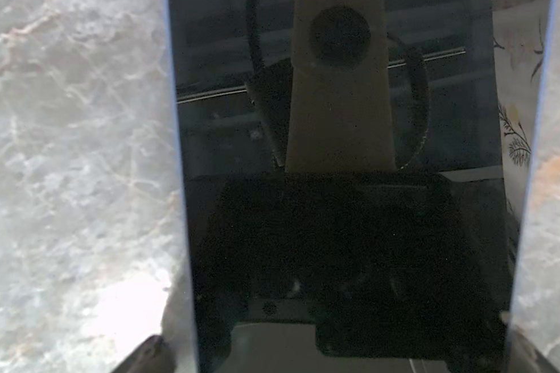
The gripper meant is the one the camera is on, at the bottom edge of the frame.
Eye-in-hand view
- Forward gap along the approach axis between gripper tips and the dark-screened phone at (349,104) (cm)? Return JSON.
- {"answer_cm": 1.3}
